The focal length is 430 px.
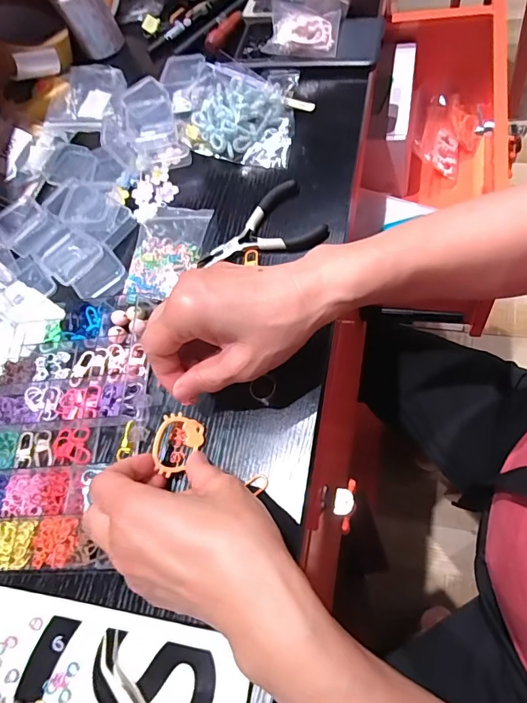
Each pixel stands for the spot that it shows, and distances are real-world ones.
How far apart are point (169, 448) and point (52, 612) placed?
4.98 inches

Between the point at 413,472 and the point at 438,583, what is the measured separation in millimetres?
234

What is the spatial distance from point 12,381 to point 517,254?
408 millimetres

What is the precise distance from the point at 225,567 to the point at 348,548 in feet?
2.056

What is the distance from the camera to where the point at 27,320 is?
425mm

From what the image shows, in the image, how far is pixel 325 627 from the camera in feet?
0.662

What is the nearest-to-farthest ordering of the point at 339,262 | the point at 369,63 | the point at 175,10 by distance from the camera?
the point at 339,262 < the point at 369,63 < the point at 175,10

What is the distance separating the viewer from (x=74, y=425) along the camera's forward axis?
1.192 feet

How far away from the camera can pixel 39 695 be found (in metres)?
0.292

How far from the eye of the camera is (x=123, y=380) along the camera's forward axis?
1.205ft

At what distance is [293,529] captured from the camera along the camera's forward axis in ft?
0.958

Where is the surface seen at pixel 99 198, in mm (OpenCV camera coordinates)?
(-151, -145, 453)

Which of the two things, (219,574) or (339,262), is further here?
(339,262)

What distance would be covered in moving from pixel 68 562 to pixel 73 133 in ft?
1.359

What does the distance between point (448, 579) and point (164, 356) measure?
2.843 feet

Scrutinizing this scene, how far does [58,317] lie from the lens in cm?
41.8

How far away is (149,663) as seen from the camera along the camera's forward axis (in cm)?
27.7

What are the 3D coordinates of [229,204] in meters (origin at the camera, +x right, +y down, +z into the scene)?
(-0.027, -0.139, 0.429)

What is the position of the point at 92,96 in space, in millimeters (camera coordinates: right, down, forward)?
(-177, -276, 516)

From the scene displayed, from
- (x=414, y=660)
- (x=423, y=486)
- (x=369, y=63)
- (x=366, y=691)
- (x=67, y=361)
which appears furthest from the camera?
(x=423, y=486)

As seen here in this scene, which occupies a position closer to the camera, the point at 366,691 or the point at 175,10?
the point at 366,691

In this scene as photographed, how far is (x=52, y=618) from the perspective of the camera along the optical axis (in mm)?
309

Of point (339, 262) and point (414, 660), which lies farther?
point (414, 660)
